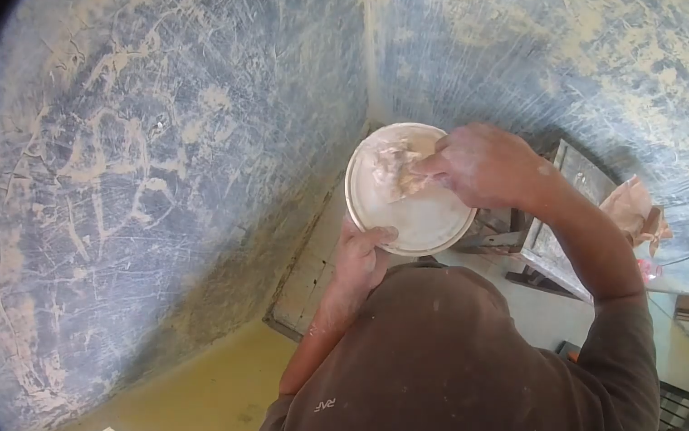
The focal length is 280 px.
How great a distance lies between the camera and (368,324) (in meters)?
0.346

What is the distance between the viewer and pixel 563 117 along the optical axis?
2.087ft

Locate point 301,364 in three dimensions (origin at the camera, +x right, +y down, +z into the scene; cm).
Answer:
(-6.7, 21.4, 36.1)

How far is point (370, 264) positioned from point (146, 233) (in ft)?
1.278

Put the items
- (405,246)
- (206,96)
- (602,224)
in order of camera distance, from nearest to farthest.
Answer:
(602,224), (405,246), (206,96)

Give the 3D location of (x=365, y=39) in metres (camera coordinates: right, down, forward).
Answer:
(0.051, -0.597, 0.809)

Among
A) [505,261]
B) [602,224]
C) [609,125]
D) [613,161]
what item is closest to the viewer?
[602,224]

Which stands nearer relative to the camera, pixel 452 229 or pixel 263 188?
pixel 452 229

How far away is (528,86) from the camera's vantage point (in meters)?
0.628

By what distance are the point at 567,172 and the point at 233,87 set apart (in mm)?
857

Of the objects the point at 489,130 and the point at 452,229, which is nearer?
the point at 489,130

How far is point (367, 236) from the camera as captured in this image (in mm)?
329

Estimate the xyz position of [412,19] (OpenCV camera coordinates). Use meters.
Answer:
(0.175, -0.573, 0.646)

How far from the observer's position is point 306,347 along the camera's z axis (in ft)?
1.214

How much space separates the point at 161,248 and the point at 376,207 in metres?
0.415

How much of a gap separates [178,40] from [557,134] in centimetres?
106.7

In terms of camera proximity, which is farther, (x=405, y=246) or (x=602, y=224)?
(x=405, y=246)

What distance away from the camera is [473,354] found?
0.723 feet

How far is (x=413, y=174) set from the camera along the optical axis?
0.334 meters

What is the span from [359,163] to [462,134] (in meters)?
0.149

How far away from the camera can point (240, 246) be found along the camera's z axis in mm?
797

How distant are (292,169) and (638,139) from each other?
43.48 inches

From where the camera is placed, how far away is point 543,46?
458 mm
